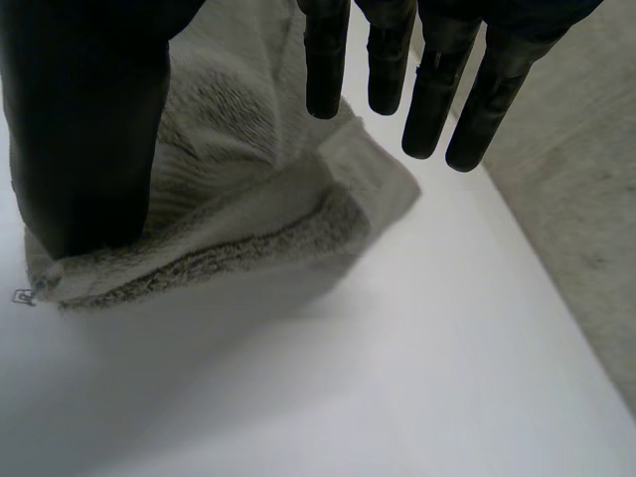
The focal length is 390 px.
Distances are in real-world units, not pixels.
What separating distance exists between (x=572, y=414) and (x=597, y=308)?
0.223 meters

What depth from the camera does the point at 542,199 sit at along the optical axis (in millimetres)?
688

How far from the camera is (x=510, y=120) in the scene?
735 mm

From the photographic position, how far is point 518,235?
677 millimetres

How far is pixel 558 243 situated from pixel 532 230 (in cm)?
4.9

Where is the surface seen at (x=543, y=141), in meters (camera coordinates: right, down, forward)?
(0.408, -0.167, 0.694)

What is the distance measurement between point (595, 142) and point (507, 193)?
15.6cm

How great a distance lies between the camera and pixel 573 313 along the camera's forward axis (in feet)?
2.088

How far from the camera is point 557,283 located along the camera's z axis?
65.9cm

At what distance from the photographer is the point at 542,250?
68.2 cm

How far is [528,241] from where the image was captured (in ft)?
2.276

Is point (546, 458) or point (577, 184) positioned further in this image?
point (577, 184)

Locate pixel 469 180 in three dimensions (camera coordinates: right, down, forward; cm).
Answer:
(26.0, -9.2, 65.5)

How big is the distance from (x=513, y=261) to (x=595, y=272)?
15.3 centimetres

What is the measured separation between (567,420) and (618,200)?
0.360 meters

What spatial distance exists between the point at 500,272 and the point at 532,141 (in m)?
0.311

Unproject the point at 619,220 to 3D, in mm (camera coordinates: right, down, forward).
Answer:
(477, -24, 605)

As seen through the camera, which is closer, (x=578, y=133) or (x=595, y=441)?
(x=595, y=441)

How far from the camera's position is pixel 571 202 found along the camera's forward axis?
654 mm

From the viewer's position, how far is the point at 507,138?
2.422 ft

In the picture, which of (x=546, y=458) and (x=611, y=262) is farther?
(x=611, y=262)
